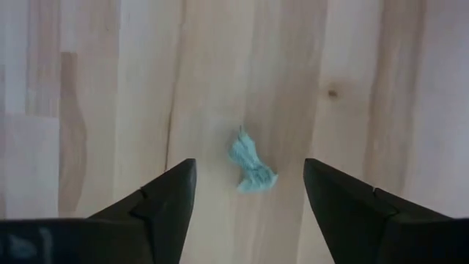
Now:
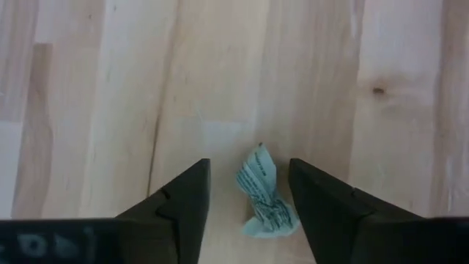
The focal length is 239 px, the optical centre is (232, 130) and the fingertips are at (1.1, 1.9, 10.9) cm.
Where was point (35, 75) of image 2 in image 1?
[65, 79]
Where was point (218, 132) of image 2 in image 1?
[215, 123]
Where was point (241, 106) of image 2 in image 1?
[232, 104]
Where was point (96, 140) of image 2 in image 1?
[121, 132]
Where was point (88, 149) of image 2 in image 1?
[115, 139]
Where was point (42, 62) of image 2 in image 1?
[69, 69]
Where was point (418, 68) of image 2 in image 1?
[360, 73]
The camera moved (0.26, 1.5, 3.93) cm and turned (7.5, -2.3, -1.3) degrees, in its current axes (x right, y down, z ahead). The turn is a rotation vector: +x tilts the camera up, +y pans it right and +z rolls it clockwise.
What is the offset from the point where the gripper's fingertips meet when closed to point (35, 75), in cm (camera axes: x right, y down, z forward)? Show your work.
In image 1: (65, 79)
Lens distortion: small
Without the rotation = (65, 79) rotated by (-7.5, 2.3, 1.3) degrees = (83, 108)
Shift in x = 83 - 35 = 48 px
Pixels from centre = 83 - 232 = -149 px
Depth = (focal length × move right - pixels from centre × move ahead) / shift = (239 × 0.26 - (-149) × 3.93) / 48 = (62.14 - (-585.57)) / 48 = 647.71 / 48 = 13.5 cm
Right of the camera ≈ -11.3 cm
Down from the camera ≈ -3.1 cm
From the fingertips = (right, down, depth) - fingertips = (-11.3, -3.1, 13.5) - (1.1, 1.9, 10.9) = (-12.4, -5.0, 2.6) cm
Is that point where the fingertips would close? no
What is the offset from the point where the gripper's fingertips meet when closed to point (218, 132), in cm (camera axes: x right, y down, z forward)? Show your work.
In image 1: (215, 123)
Lens distortion: small
Without the rotation = (215, 123) rotated by (-7.5, 2.3, 1.3) degrees = (224, 154)
Shift in y = 154 - 132 = 22 px
Pixels from centre = 154 - 130 = 24 px
Depth = (focal length × move down - pixels from centre × move ahead) / shift = (239 × 1.5 - 24 × 3.93) / 22 = (358.5 - 94.32) / 22 = 264.18 / 22 = 12.0 cm
Right of the camera = (x - centre x) × depth / focal length = (218 - 232) × 12.0 / 239 = -0.7 cm
Down from the camera = (y - centre y) × depth / focal length = (132 - 130) × 12.0 / 239 = 0.1 cm
From the fingertips = (right, down, depth) - fingertips = (-0.7, 0.1, 12.0) - (1.1, 1.9, 10.9) = (-1.8, -1.8, 1.1) cm
Is that point where the fingertips would close? no
